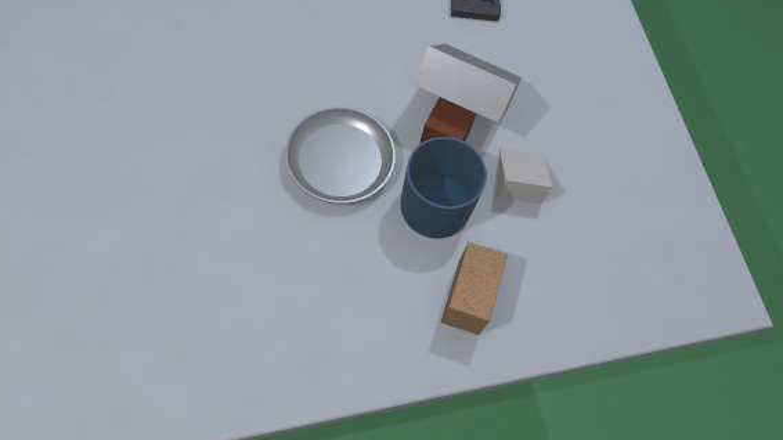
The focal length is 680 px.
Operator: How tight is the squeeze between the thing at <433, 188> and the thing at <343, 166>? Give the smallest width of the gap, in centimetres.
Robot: 1.9 cm.
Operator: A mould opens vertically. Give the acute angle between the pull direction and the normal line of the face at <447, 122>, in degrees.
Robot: 0°.
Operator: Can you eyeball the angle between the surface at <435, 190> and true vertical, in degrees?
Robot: 90°.
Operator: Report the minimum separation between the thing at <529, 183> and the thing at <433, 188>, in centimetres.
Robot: 3.3 cm.
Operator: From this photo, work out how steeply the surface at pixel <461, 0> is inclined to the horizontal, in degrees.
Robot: 2°.
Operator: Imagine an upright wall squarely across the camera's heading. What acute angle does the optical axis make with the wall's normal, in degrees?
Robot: 66°.
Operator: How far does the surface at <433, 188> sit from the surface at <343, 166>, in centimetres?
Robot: 11.2 cm.
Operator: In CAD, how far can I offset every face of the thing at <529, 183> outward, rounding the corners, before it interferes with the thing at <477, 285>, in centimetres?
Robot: 9.4 cm.
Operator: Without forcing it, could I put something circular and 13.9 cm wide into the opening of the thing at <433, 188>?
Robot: No.
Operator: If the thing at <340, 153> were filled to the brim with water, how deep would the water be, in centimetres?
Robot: 1.5 cm.
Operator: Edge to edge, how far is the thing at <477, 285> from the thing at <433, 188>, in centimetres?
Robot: 3.0 cm.
